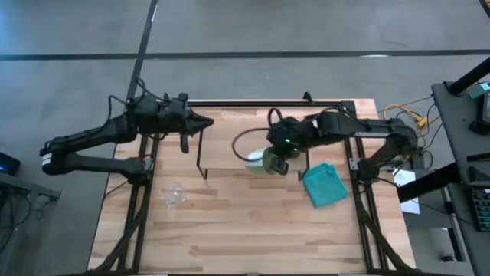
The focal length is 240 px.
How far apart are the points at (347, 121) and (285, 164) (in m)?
0.21
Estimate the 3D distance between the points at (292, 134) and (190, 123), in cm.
28.9
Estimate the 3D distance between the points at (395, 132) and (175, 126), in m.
0.57
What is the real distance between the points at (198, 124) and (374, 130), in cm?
46.9
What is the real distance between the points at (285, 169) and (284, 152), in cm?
5.1
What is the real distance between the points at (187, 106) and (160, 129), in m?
0.13
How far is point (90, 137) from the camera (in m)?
0.67
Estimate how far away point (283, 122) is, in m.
0.62
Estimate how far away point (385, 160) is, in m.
0.79
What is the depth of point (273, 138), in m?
0.67
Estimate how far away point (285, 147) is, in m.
0.71
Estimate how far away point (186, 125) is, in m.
0.70
